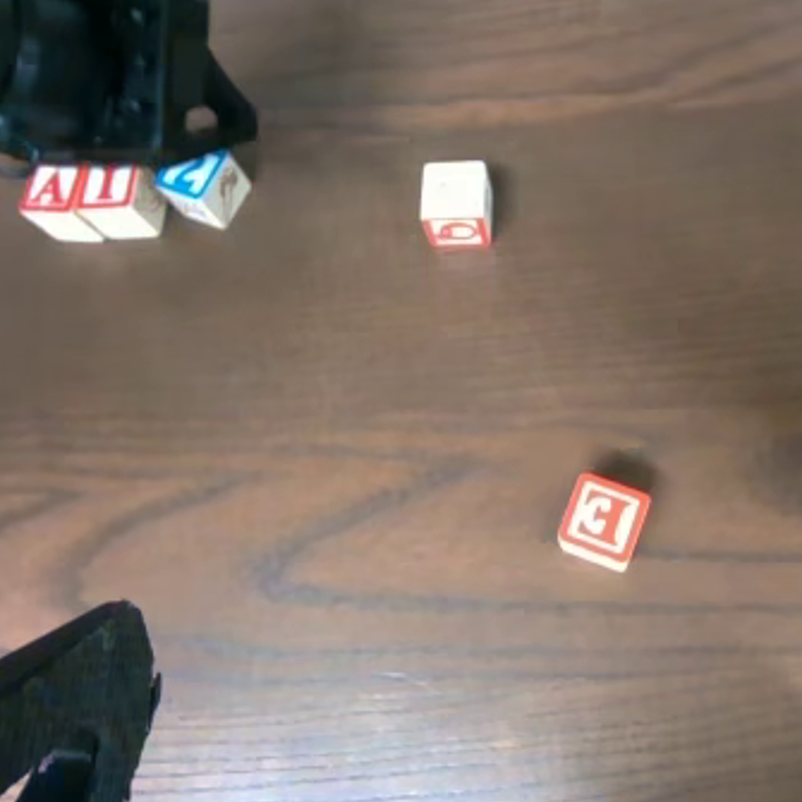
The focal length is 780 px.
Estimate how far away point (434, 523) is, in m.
0.348
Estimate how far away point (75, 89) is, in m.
0.274
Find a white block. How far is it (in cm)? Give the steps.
Pixel: (202, 185)
Endpoints: (181, 212), (233, 159)
Size in the image = √((233 - 181)² + (212 - 159)²) = 74 px
Actual size ≈ 3.8 cm
Distance = focal length × actual size / size in the image = 780 × 3.8 / 74 = 40.1 cm
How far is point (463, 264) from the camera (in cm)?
38.9
